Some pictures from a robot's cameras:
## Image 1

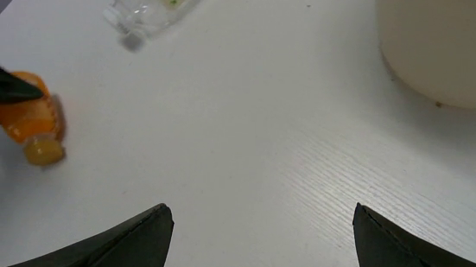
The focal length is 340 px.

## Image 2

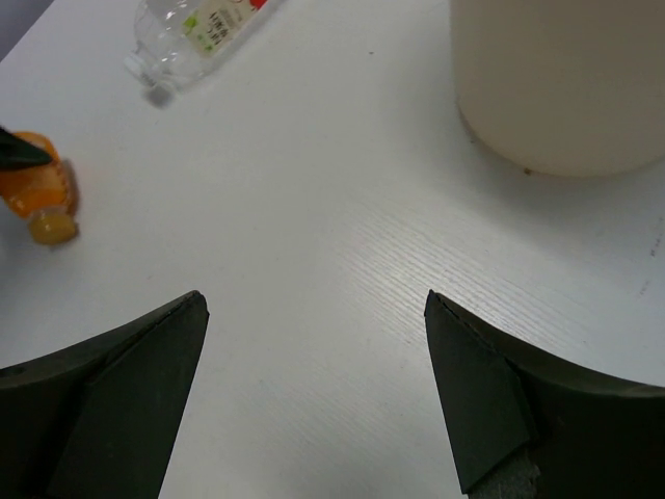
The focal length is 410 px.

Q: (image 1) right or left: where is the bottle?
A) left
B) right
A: A) left
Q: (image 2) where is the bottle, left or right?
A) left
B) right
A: A) left
